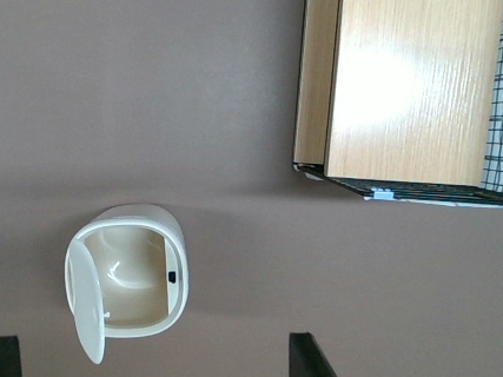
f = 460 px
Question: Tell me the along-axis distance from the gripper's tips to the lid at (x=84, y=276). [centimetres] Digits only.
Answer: 31.3

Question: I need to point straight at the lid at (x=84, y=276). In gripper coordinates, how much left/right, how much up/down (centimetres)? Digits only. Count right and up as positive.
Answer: (-10.1, -9.5)

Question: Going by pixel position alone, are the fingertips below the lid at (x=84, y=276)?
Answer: yes

